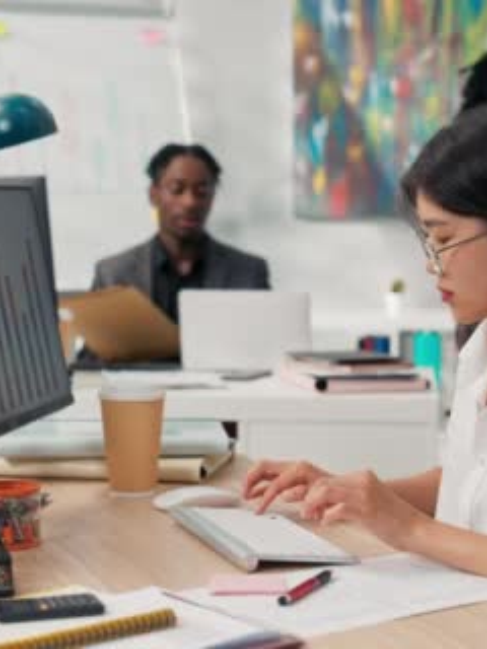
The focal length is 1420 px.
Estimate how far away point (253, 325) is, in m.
3.016
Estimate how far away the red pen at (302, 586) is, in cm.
124.6
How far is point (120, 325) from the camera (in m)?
3.059
